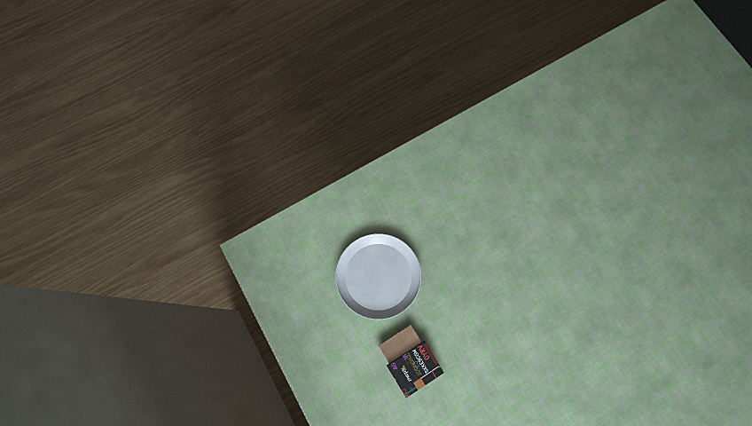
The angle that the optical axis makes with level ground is 76 deg.
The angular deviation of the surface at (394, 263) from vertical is 90 deg.
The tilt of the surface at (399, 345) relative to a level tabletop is 0 deg.
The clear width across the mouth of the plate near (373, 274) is 7 inches.
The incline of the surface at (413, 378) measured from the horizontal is 15 deg.
